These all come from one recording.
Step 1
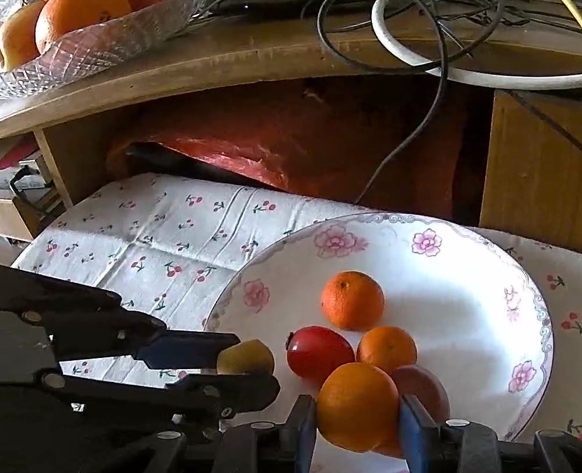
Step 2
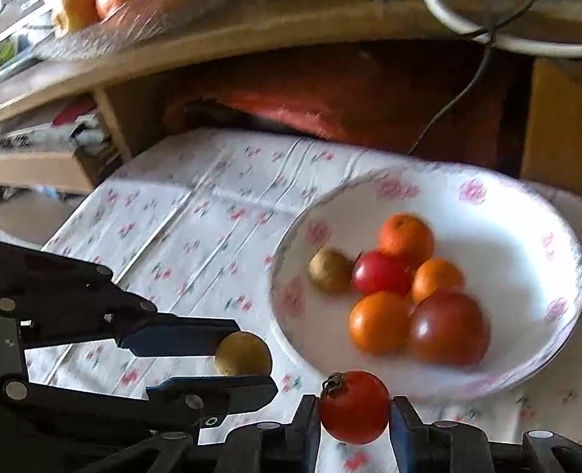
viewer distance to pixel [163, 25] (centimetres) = 33.1
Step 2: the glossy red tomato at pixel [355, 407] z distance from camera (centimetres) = 13.4
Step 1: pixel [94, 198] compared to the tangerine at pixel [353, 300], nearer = tangerine at pixel [353, 300]
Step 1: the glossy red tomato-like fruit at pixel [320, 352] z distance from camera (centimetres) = 20.7
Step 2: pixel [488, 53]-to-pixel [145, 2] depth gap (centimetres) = 6.7
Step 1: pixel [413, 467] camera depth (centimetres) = 9.6
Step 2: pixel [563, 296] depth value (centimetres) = 19.7
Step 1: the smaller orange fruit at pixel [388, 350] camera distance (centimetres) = 19.8
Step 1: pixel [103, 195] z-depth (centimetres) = 43.1
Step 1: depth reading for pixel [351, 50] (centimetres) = 23.7
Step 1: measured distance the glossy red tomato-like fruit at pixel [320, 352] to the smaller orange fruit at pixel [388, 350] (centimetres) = 3.3
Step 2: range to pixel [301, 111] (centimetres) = 38.3
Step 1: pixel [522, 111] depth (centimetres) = 22.2
